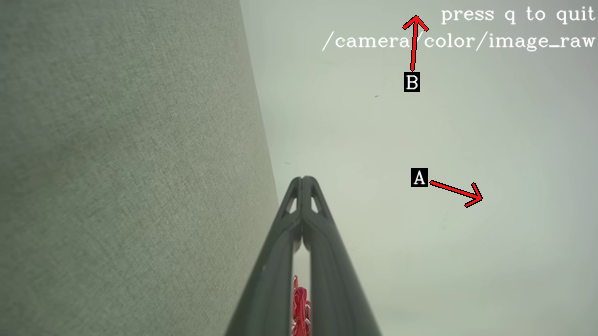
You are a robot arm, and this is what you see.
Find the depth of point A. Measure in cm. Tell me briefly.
Point A is at a depth of 54.0 cm.
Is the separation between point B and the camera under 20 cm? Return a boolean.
False
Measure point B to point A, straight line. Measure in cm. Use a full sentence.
Going straight from point B to point A covers 43.9 cm.
